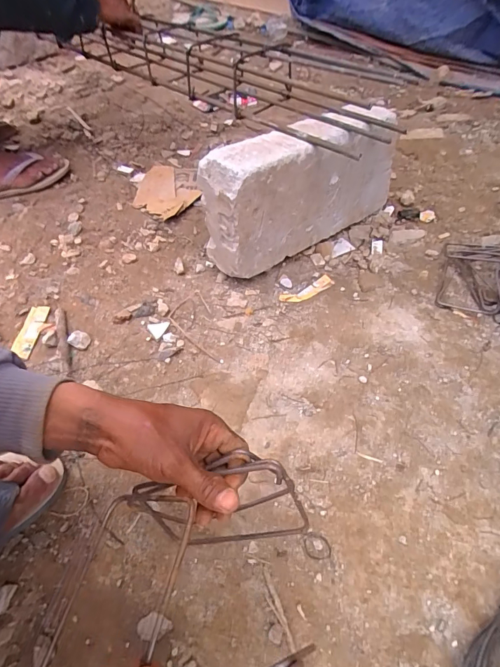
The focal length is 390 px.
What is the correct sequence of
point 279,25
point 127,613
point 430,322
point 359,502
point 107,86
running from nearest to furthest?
point 127,613 < point 359,502 < point 430,322 < point 107,86 < point 279,25

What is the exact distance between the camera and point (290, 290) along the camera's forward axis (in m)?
0.717

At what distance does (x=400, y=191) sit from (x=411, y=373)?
0.530 meters

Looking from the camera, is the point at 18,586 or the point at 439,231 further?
the point at 439,231

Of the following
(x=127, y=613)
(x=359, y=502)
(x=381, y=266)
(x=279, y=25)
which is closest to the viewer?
(x=127, y=613)

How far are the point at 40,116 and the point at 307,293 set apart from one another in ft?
4.353

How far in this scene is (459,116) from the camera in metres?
1.120

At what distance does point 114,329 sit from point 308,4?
2069 millimetres

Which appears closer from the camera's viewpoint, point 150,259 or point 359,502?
point 359,502

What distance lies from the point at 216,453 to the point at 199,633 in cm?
19.0

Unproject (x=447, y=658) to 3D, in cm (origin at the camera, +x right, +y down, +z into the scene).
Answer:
(18.1, 29.7, 35.7)

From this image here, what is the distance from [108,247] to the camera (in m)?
0.839

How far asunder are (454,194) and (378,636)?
89.1 cm

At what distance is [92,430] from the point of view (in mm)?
306

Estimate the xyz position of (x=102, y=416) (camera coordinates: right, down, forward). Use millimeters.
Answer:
(-115, 65, 304)

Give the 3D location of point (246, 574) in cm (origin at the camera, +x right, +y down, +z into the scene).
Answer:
(-0.4, 25.8, 41.6)

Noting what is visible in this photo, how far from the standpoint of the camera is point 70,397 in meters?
0.310

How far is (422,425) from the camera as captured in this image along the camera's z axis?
525 millimetres

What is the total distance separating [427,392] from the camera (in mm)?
552

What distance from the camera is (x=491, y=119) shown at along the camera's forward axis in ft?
3.601

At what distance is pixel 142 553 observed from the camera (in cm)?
43.7

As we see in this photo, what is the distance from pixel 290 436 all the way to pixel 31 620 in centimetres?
34.2

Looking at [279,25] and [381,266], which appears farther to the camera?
[279,25]
